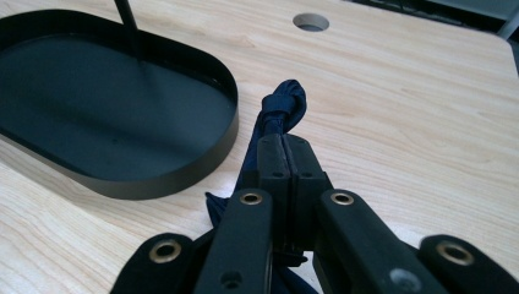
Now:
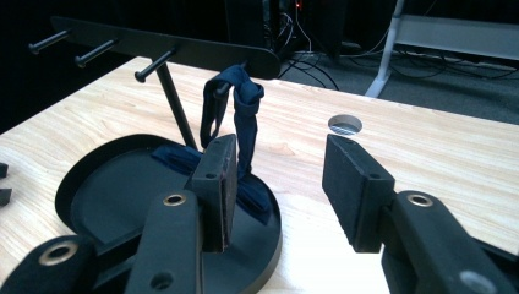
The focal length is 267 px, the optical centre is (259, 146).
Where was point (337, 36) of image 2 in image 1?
out of view
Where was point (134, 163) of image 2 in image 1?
[52, 49]
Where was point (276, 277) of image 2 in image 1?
[230, 160]
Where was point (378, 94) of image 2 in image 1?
hidden
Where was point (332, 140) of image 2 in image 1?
moved
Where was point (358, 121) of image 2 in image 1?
[325, 22]
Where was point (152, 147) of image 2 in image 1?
[77, 32]
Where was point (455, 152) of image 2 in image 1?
[422, 51]
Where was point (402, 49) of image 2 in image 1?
out of view
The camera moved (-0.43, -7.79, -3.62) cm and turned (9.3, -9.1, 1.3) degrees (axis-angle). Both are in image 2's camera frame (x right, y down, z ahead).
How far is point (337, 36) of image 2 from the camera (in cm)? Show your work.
In image 1: out of view, so can't triangulate
Estimated depth ~ 147.7 cm
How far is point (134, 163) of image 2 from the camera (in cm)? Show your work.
In image 1: (52, 49)
Lens distortion: small
Without the rotation = (52, 49) rotated by (-9.3, 9.1, -1.3) degrees = (118, 106)
Disparity in y = 106 - 163 = -57 px
Pixels from centre = 106 - 146 = -40 px
Depth = (focal length * move down - pixels from centre * move ahead) / disparity = (267 * (-7.79) - (-40) * (-3.62)) / (-57) = (-2079.93 - 144.8) / (-57) = -2224.73 / (-57) = 39.0 cm
